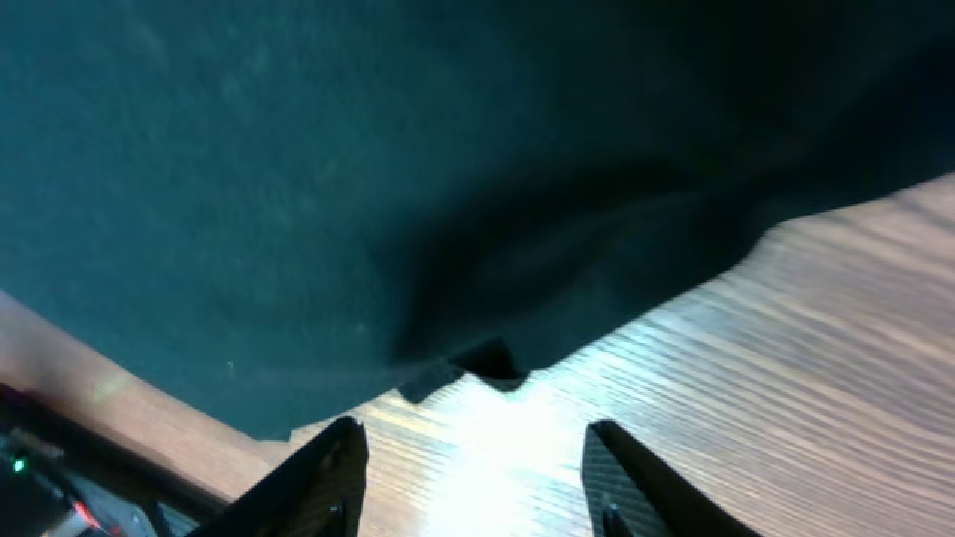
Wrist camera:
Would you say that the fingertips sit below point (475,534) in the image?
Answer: Nope.
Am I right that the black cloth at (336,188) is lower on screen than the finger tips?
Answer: Nope.
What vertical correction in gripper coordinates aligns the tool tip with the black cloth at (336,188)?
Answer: The gripper should go 3.1 cm up.
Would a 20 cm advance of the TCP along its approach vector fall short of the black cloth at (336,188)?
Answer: Nope
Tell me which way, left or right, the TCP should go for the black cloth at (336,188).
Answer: The black cloth at (336,188)? left.
